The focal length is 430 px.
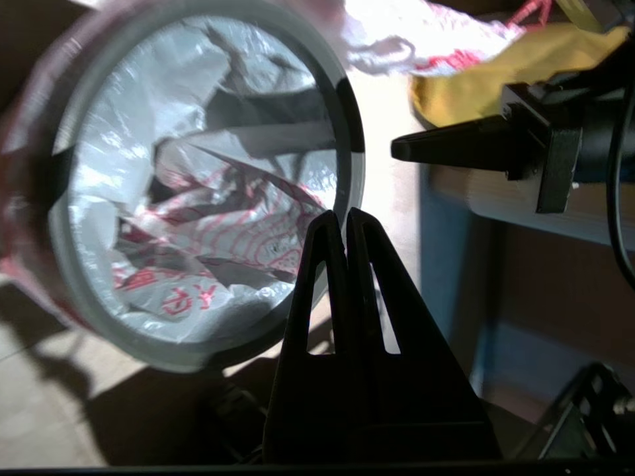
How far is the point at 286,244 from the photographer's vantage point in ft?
1.24

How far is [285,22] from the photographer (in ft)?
1.02

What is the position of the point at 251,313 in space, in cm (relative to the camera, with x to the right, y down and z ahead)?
(-5.4, 6.0, 34.6)

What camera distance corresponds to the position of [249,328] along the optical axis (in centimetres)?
33.7

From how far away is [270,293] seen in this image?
36.4 centimetres

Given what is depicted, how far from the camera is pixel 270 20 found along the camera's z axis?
0.30m

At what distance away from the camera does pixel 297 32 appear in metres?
0.32

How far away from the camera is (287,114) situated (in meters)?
0.36

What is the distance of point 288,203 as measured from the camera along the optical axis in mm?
378

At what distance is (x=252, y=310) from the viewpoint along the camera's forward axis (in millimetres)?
347
